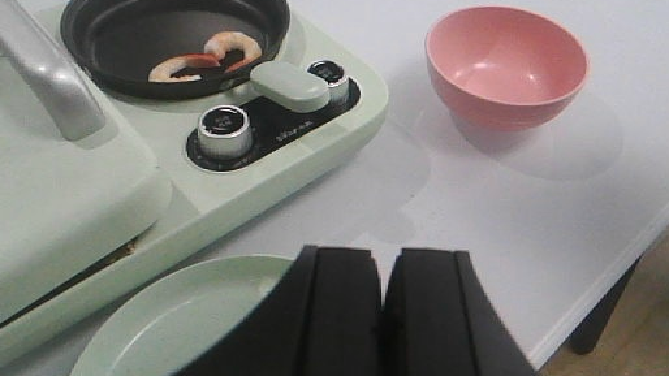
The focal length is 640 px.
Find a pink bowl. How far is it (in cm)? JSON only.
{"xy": [508, 68], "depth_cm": 57.9}
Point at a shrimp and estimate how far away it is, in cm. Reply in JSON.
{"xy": [221, 42], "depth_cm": 49.2}
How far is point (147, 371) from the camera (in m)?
0.368
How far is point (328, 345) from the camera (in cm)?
8.6
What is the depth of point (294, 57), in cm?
49.6
